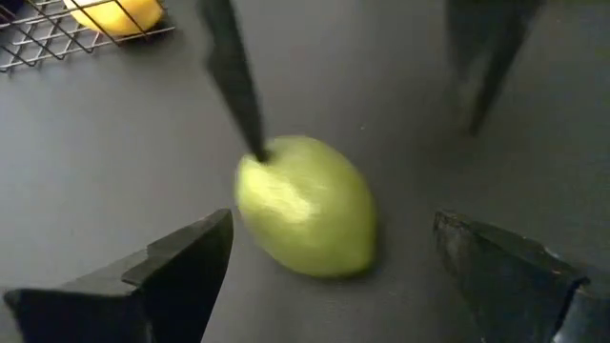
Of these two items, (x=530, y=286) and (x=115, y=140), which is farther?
(x=115, y=140)

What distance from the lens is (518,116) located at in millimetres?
149

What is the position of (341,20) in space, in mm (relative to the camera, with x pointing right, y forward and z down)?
(23, 206, -103)

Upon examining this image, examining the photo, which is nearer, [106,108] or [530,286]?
[530,286]

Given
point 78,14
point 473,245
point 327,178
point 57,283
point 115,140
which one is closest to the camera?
point 473,245

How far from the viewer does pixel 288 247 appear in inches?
4.11

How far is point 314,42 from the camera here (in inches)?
7.90

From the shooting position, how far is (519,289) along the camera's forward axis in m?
0.067

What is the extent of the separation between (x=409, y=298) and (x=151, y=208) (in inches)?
5.24

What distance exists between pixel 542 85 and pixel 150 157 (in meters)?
0.215

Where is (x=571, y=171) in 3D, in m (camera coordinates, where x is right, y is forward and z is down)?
(0.114, 0.132, -0.001)

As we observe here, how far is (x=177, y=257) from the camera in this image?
0.221 feet

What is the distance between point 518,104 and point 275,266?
0.142 m

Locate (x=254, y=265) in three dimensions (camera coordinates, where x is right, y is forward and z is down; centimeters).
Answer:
(-2.3, 13.8, 4.0)

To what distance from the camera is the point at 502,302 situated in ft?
0.235

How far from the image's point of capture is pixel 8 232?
0.172 meters

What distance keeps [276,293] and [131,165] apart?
11.7 cm

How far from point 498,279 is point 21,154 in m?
0.270

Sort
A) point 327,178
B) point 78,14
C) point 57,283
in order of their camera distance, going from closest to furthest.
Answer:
point 327,178
point 57,283
point 78,14

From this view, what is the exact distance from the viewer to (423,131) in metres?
0.155

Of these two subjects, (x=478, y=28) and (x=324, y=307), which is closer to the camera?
(x=478, y=28)

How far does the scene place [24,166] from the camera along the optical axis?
195mm

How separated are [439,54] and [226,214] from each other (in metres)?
0.154
